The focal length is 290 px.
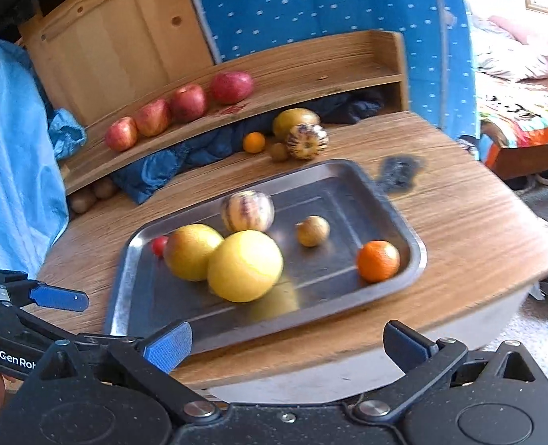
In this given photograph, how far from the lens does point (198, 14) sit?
0.423 meters

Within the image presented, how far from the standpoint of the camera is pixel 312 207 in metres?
0.323

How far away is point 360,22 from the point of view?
0.452m

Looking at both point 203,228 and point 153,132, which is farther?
point 153,132

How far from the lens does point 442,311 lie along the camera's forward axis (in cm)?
18.9

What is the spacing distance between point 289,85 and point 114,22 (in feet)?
1.181

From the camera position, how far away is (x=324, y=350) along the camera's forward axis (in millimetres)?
198

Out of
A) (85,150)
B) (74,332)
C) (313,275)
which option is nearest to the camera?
(313,275)

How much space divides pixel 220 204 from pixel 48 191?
37.5cm

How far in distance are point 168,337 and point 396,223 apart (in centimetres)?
21.6

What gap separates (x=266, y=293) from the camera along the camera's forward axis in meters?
0.253

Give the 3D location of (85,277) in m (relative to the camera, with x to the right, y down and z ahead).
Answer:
(-0.266, 0.070, 0.353)

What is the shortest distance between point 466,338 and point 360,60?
498 mm

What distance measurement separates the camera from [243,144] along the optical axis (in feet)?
1.518

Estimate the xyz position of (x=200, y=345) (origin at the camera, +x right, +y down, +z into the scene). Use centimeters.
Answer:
(-5.8, 9.5, 21.5)

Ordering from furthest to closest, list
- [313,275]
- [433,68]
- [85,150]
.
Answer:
[85,150] > [433,68] > [313,275]

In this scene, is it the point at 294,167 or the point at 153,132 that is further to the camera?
the point at 153,132

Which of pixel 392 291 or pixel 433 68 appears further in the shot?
pixel 433 68

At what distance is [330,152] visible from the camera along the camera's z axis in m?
0.404

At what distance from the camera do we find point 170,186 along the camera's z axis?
47.0cm

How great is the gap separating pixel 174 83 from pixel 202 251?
1.269 feet

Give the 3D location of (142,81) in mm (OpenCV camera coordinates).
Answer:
(-254, -278, 491)

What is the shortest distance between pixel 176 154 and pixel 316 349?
15.26 inches
